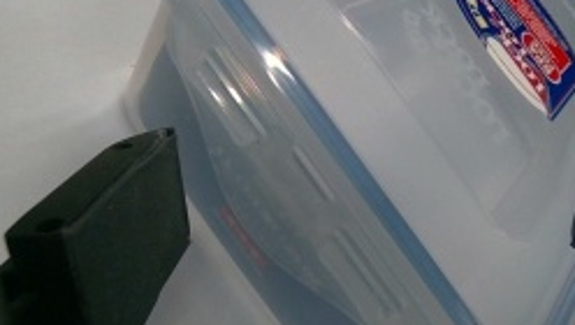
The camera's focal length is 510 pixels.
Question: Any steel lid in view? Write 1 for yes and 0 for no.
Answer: 0

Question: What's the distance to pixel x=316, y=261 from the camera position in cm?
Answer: approx. 10.7 centimetres

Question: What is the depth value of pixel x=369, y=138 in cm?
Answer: approx. 10.1 centimetres

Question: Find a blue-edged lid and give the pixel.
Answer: x=413, y=103

